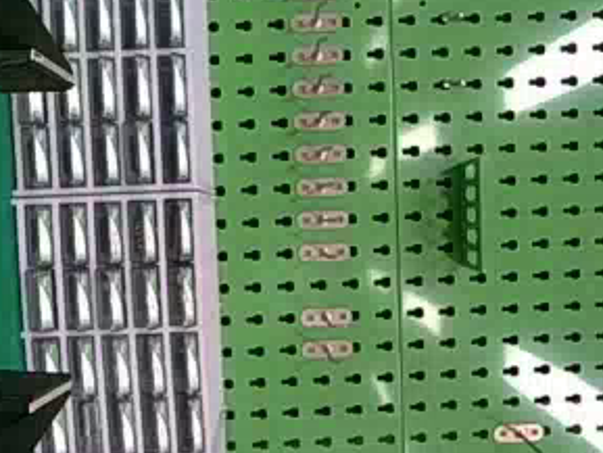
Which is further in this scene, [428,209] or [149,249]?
[428,209]

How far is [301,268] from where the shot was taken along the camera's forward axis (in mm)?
690

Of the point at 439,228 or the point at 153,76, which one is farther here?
the point at 439,228

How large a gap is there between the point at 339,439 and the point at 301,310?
0.21 meters

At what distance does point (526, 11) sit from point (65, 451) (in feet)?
2.92

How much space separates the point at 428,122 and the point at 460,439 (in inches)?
19.44

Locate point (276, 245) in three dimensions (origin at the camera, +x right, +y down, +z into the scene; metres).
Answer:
(-0.039, 0.029, 0.687)

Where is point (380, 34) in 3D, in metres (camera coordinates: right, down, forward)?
(0.119, -0.290, 0.687)

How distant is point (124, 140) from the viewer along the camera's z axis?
51.9 centimetres

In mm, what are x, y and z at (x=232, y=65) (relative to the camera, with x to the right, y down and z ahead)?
(-104, -242, 677)

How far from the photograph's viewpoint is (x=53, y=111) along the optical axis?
0.52m

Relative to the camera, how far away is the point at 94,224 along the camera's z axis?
1.711 feet

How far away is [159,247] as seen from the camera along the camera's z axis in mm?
527

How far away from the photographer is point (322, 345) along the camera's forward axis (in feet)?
2.27

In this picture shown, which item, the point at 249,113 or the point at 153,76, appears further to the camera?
the point at 249,113

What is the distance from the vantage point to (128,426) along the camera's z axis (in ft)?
1.76

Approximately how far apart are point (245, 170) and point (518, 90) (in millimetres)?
433

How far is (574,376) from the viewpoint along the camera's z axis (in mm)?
714

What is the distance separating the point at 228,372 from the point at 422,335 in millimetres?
304

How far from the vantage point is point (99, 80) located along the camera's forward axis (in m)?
0.53

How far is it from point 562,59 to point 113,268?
2.341ft
